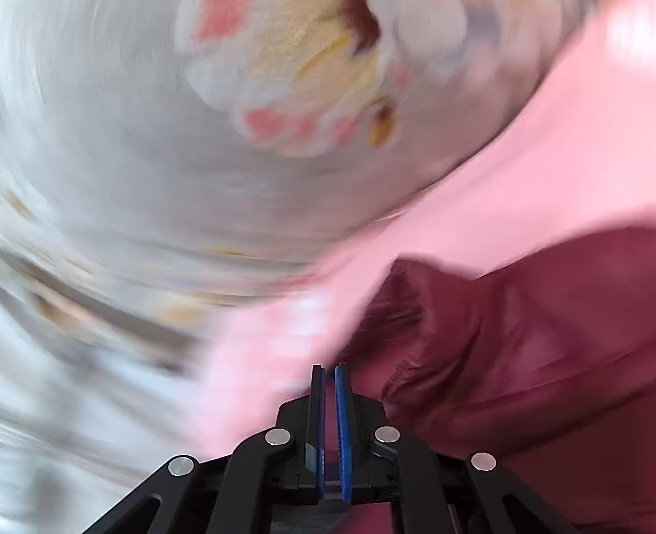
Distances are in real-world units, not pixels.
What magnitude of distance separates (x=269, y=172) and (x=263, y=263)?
0.201 metres

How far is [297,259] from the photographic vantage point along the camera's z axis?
0.462 m

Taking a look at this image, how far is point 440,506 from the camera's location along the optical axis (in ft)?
0.143

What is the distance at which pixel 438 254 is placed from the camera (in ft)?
0.916

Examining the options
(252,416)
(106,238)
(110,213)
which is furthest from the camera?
(252,416)

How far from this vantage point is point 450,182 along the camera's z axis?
312 mm

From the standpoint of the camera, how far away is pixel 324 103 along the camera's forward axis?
22.2 cm

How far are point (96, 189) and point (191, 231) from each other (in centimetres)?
14.1

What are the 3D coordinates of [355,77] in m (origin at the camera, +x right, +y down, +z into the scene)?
(0.020, -0.145, 0.203)

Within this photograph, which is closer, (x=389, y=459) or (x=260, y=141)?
(x=389, y=459)

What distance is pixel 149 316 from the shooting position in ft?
1.946

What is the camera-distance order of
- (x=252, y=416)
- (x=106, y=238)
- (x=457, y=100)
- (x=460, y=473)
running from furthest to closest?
(x=252, y=416)
(x=106, y=238)
(x=457, y=100)
(x=460, y=473)

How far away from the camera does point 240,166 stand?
27.6 cm

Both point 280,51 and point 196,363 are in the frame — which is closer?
point 280,51

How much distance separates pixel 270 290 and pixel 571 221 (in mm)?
475

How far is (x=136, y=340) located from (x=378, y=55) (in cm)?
68.7

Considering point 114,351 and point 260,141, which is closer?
point 260,141

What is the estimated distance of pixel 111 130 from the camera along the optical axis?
0.731ft

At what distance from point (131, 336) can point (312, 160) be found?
1.897 feet

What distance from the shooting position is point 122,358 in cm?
60.2

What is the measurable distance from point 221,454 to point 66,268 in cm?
49.8

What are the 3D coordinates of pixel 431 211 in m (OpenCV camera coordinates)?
(0.112, -0.061, 0.321)

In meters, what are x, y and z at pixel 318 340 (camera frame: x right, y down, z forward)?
(-0.014, 0.102, 0.424)
